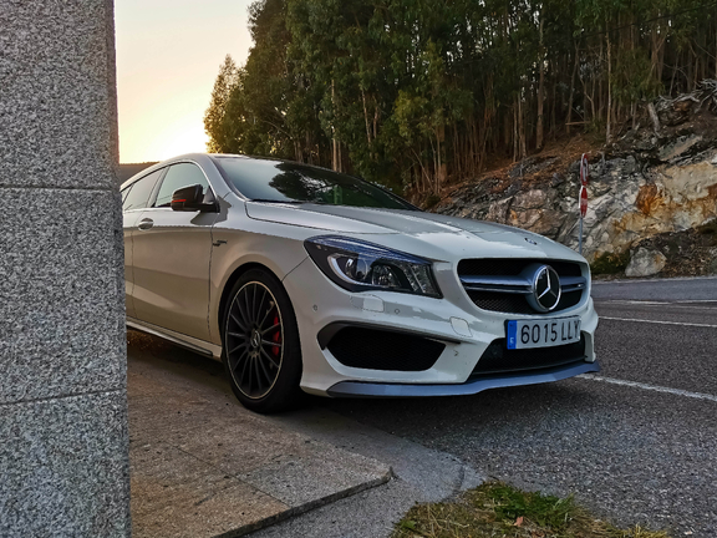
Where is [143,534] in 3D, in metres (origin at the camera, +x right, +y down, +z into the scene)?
(-0.64, 0.80, 2.13)

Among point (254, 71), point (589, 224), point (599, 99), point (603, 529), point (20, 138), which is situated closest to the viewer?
point (20, 138)

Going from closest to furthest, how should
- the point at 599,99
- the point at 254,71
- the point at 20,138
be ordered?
the point at 20,138 → the point at 599,99 → the point at 254,71

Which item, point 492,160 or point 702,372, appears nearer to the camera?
point 702,372

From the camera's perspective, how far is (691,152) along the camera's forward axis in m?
17.9

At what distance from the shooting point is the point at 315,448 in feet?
9.67

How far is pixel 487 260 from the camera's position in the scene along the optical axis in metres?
3.44

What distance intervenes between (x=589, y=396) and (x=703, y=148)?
15.9 m

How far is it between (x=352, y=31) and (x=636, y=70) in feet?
34.3

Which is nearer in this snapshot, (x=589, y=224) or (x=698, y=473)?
(x=698, y=473)

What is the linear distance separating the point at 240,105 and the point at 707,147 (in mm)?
27890

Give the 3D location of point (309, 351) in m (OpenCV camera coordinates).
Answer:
(-0.23, 0.38, 3.30)

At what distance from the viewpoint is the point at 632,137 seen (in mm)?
19397

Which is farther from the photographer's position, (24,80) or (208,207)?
(208,207)

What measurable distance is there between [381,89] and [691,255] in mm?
14103

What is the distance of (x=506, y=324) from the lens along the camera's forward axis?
3.32 metres

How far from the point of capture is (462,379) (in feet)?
10.5

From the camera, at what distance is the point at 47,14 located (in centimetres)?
182

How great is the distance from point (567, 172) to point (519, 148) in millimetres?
4645

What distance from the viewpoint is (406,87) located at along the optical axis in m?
24.9

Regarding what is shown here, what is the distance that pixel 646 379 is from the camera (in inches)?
180

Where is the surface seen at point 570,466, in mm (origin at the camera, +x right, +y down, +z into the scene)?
(876, 815, 2952)

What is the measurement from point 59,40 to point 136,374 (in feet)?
9.89
